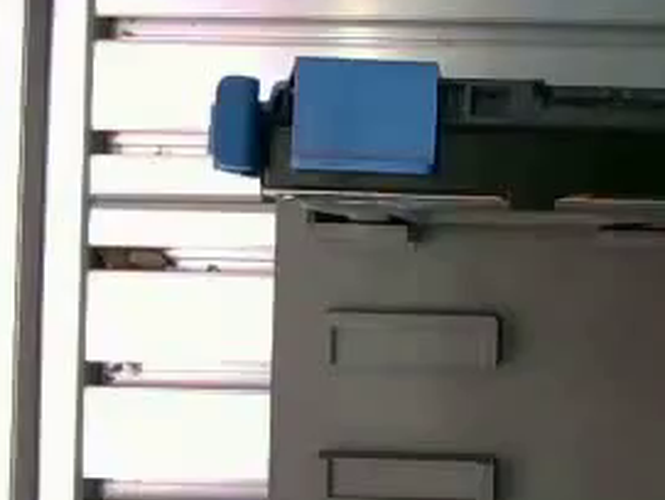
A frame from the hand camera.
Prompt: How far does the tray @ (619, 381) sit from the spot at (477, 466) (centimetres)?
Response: The real-world distance between the spot at (477, 466) and the tray @ (619, 381) is approximately 5.5 cm.

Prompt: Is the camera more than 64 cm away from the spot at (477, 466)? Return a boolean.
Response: False

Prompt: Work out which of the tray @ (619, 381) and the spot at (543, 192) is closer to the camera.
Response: Measured from the camera, the closer of the tray @ (619, 381) and the spot at (543, 192) is the spot at (543, 192).

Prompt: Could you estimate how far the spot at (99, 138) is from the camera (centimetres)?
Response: Looking through the camera, the spot at (99, 138) is about 35.7 cm away.

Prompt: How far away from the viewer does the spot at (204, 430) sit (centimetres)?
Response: In this image, the depth of the spot at (204, 430) is roughly 35.1 cm.

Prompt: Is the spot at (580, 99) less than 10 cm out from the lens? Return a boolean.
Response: False

